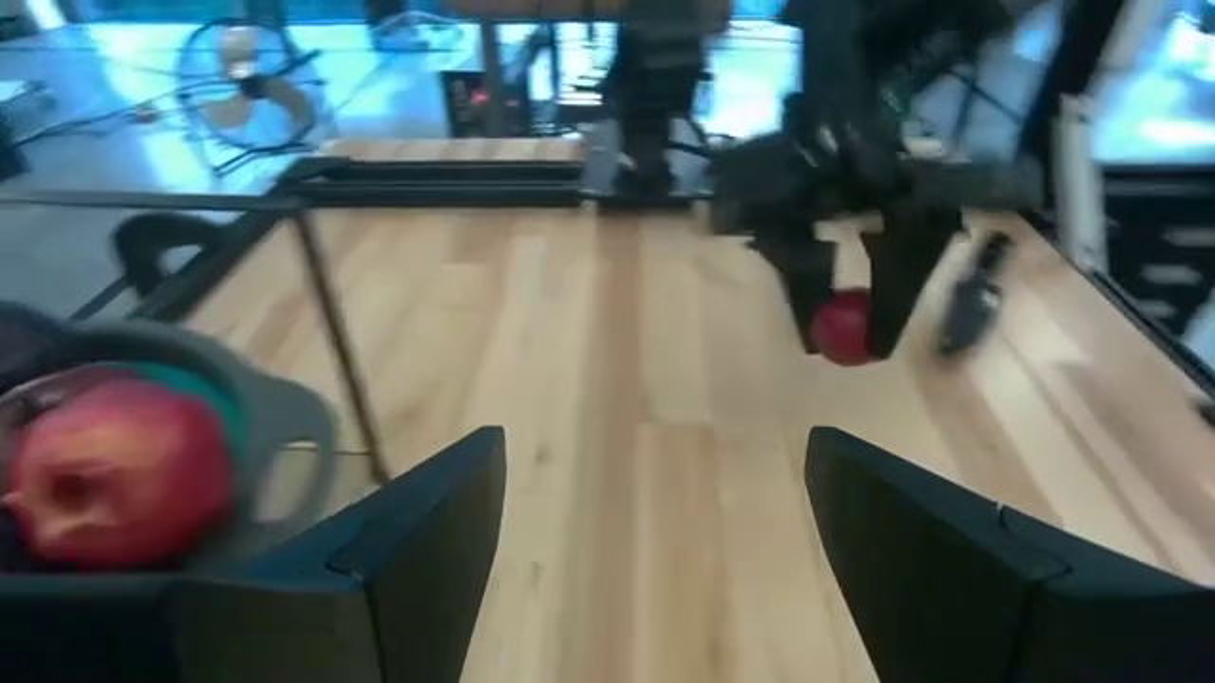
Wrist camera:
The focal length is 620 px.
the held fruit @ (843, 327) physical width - 0.032 m.
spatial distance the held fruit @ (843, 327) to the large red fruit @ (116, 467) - 0.334 m.
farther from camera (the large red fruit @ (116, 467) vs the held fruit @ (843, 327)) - The held fruit.
